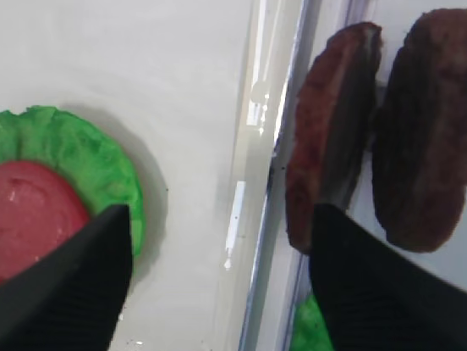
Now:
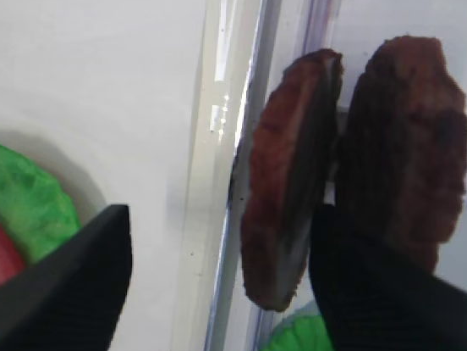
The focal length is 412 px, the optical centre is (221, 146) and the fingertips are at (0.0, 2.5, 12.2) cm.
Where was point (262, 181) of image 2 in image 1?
[306, 130]
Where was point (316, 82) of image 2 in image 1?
[357, 48]
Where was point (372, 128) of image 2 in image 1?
[408, 94]
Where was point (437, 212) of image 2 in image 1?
[464, 156]
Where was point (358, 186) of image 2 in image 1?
[392, 148]
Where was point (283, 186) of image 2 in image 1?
[325, 134]
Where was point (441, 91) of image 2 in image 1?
out of view
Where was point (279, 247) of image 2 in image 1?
[320, 189]
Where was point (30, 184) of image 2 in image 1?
[96, 148]
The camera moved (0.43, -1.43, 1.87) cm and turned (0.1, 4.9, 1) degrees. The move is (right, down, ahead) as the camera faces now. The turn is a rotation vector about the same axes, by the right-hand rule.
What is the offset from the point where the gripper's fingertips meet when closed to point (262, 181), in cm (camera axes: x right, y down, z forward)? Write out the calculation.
Same point in image 1: (306, 130)
Lens distortion: small
With the camera's turn undone = (306, 130) rotated by (-0.1, -4.9, -1) degrees = (270, 130)
Disparity in y = 130 - 181 = -51 px
Pixels from centre = 130 - 146 = -16 px
Depth = (focal length * move down - pixels from centre * move ahead) / disparity = (412 * (-1.43) - (-16) * 1.87) / (-51) = (-589.16 - (-29.92)) / (-51) = -559.24 / (-51) = 11.0 cm
Right of the camera = (x - centre x) * depth / focal length = (262 - 221) * 11.0 / 412 = 1.1 cm
Down from the camera = (y - centre y) * depth / focal length = (181 - 146) * 11.0 / 412 = 0.9 cm
From the fingertips = (right, down, depth) - fingertips = (1.1, 0.9, 11.0) - (0.0, 2.5, 12.2) = (1.1, -1.6, -1.2) cm
Would the fingertips close on that exact spot? no
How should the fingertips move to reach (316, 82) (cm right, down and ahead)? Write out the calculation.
Same point in image 1: (357, 48)
Lens distortion: small
With the camera's turn undone = (357, 48) rotated by (-0.1, -4.9, -1) degrees = (317, 49)
Disparity in y = 49 - 82 = -33 px
Pixels from centre = 49 - 146 = -97 px
Depth = (focal length * move down - pixels from centre * move ahead) / disparity = (412 * (-1.43) - (-97) * 1.87) / (-33) = (-589.16 - (-181.39)) / (-33) = -407.77 / (-33) = 12.4 cm
Right of the camera = (x - centre x) * depth / focal length = (316 - 221) * 12.4 / 412 = 2.9 cm
Down from the camera = (y - centre y) * depth / focal length = (82 - 146) * 12.4 / 412 = -1.9 cm
From the fingertips = (right, down, depth) - fingertips = (2.9, -1.9, 12.4) - (0.0, 2.5, 12.2) = (2.9, -4.4, 0.2) cm
Would the fingertips close on that exact spot? no
